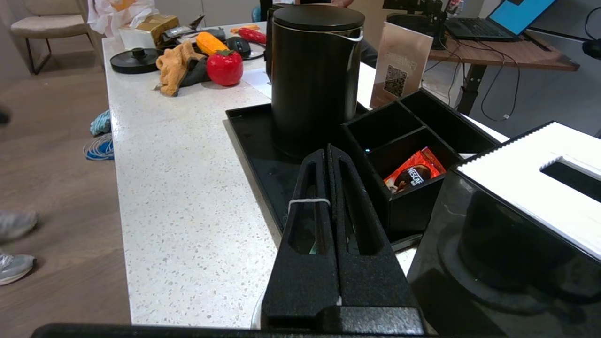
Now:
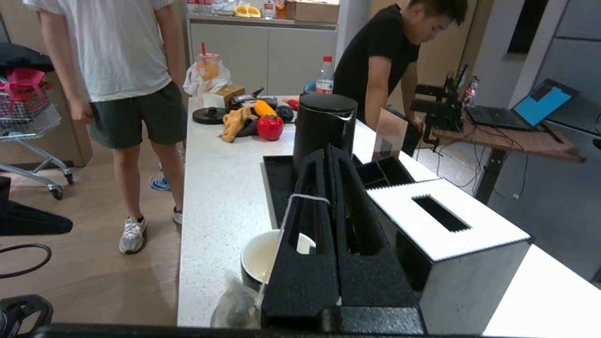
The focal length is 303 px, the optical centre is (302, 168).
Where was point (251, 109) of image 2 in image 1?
[194, 45]
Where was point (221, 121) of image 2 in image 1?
[155, 66]
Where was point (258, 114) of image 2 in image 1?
[205, 51]
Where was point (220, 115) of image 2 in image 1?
[151, 58]
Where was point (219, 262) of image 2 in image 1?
[201, 303]
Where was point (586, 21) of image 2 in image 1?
out of view
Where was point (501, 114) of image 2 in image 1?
[479, 24]
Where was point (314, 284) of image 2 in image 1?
on the gripper
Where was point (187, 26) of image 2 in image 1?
out of view
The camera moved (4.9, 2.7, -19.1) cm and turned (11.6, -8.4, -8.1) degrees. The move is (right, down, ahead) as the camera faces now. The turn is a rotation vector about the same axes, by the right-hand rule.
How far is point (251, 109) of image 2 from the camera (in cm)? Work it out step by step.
Same point in image 1: (194, 45)
Lens distortion: small
Without the rotation = (194, 45) rotated by (-11.6, 8.4, 8.1) degrees = (259, 105)
Disparity in x = 259 − 251 = 8 px, too small to triangulate
Estimated depth ≈ 106.1 cm
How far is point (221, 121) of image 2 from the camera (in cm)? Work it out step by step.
Same point in image 1: (155, 66)
Lens distortion: small
Without the rotation = (155, 66) rotated by (-11.6, 8.4, 8.1) degrees = (222, 120)
Disparity in x = 222 − 221 = 1 px, too small to triangulate
Estimated depth ≈ 99.0 cm
